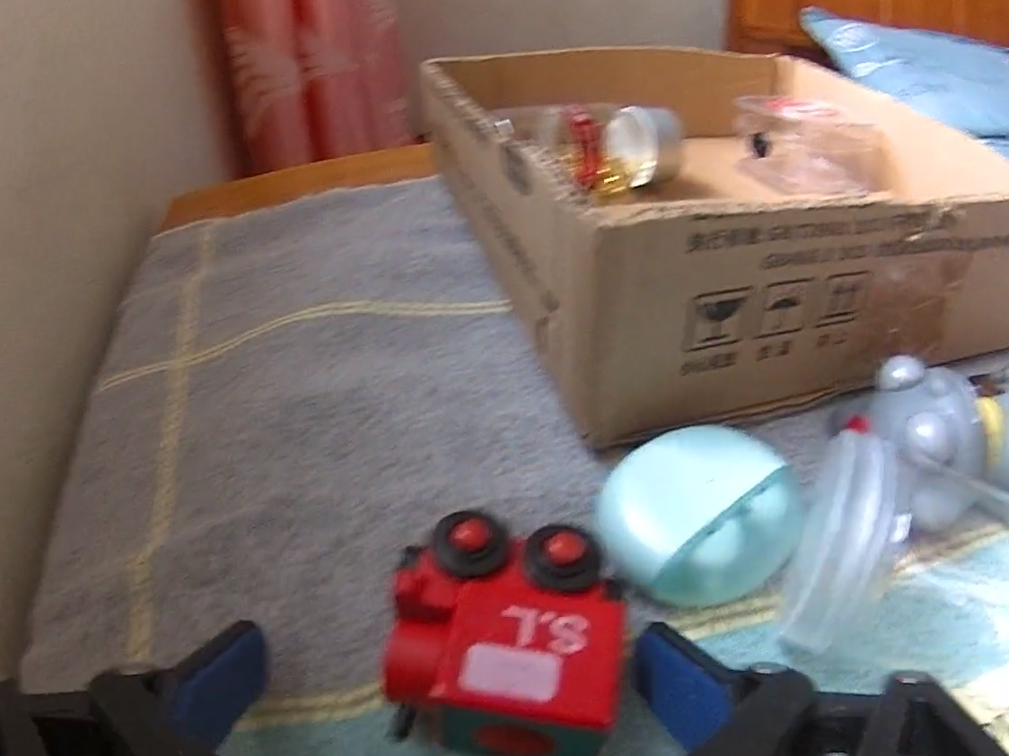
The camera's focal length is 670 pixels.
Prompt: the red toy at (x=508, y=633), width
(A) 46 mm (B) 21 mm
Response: A

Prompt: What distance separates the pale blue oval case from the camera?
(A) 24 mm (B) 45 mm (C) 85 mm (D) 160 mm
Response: D

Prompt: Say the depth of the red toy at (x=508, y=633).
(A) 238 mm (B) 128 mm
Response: B

